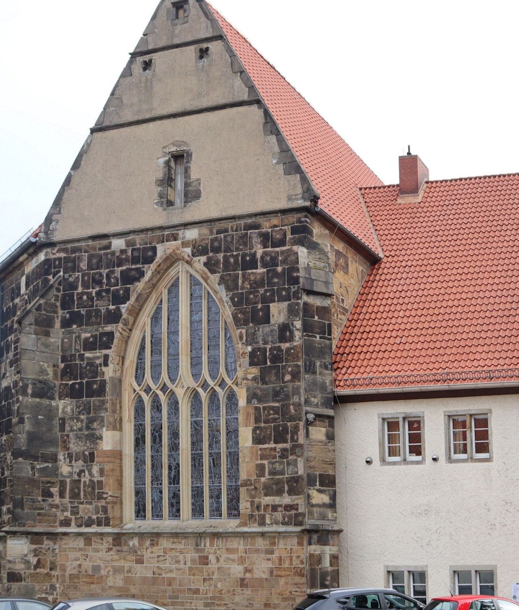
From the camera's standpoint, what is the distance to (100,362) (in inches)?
978

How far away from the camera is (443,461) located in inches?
877

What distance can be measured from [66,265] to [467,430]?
991cm

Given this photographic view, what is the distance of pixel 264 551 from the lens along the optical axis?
22128mm

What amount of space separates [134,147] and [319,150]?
501 cm

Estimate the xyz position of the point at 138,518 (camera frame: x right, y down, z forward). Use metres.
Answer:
(-2.64, 4.67, 24.17)

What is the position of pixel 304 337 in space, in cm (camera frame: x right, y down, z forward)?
(92, 68, 2288)

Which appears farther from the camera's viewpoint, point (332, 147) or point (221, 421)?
point (332, 147)

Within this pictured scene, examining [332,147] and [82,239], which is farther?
[332,147]

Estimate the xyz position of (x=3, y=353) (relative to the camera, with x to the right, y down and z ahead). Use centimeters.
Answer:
(-616, 117, 2662)

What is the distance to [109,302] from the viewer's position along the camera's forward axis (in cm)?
2504

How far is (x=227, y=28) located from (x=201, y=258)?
6.34m

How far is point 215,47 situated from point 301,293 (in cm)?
639

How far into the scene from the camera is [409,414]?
22827 millimetres

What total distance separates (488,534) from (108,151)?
480 inches

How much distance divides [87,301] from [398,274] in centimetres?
731

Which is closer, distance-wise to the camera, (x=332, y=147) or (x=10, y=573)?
(x=10, y=573)

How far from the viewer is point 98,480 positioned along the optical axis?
79.3 feet

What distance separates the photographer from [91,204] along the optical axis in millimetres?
25753

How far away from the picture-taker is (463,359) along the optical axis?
22767mm

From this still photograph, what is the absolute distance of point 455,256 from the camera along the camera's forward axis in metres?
26.0
